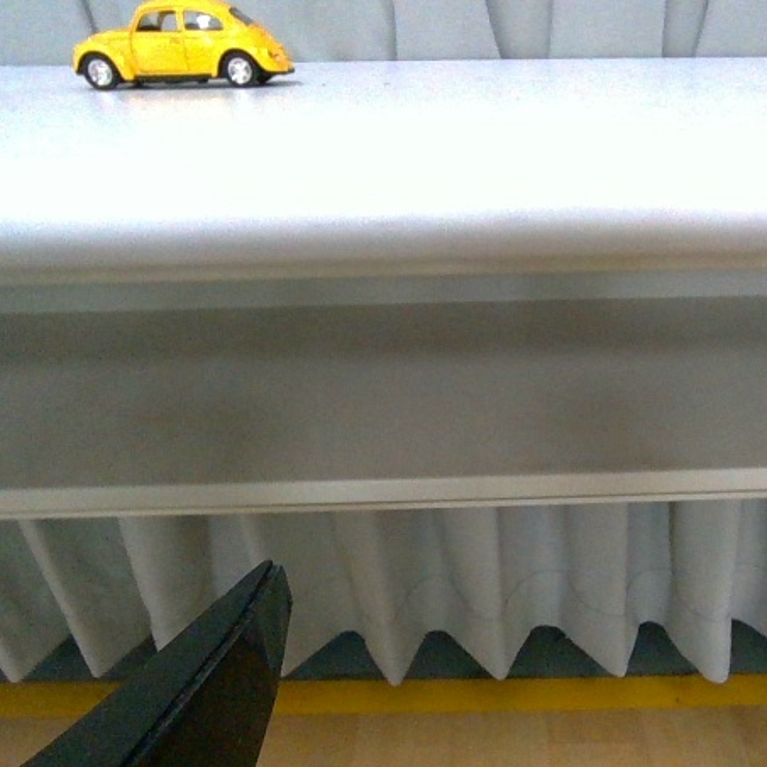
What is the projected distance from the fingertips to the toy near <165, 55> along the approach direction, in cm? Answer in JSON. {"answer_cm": 38.6}
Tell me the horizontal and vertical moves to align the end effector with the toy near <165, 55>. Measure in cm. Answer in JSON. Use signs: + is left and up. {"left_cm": 19.9, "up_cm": 5.6}
